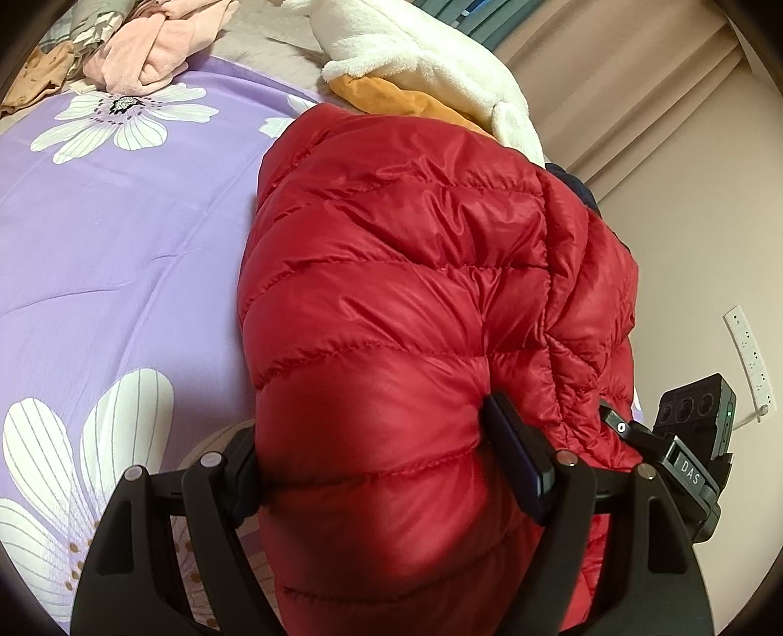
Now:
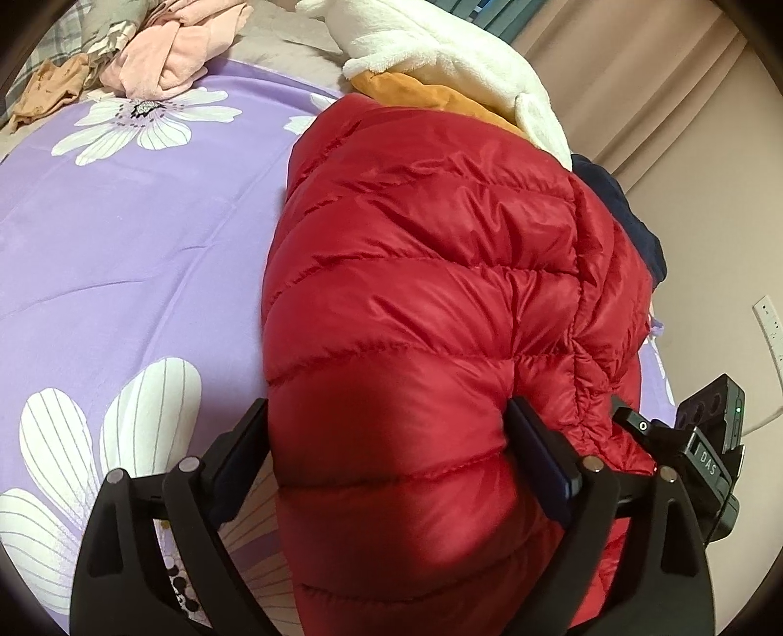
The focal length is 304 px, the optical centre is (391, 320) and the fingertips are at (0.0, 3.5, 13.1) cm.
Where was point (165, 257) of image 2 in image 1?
[138, 265]
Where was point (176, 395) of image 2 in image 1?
[151, 404]
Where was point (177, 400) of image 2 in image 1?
[152, 409]
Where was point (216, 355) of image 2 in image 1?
[190, 363]
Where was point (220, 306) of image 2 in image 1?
[192, 315]
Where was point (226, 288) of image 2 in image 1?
[198, 296]
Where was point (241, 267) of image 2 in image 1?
[212, 276]
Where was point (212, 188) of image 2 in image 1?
[185, 193]
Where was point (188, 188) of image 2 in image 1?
[162, 192]
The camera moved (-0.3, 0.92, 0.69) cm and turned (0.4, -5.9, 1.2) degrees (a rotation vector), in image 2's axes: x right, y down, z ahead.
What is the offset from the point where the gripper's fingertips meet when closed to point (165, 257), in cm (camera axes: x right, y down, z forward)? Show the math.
In image 1: (138, 265)
Lens distortion: too large to triangulate
Depth by eye ≈ 15.6 cm
Right of the camera ≈ -14.9 cm
Down from the camera ≈ -4.2 cm
From the fingertips = (right, down, depth) − fingertips = (-14.9, -4.2, 15.6) − (0.0, 3.5, 13.1) = (-14.9, -7.7, 2.5) cm
Would the fingertips close on that exact spot? no
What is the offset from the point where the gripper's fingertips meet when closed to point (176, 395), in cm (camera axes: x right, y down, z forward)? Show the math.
In image 1: (151, 404)
Lens distortion: too large to triangulate
Depth by eye ≈ 12.3 cm
Right of the camera ≈ -10.9 cm
Down from the camera ≈ 3.8 cm
From the fingertips = (right, down, depth) − fingertips = (-10.9, 3.8, 12.3) − (0.0, 3.5, 13.1) = (-10.9, 0.3, -0.8) cm
Would the fingertips close on that exact spot? no
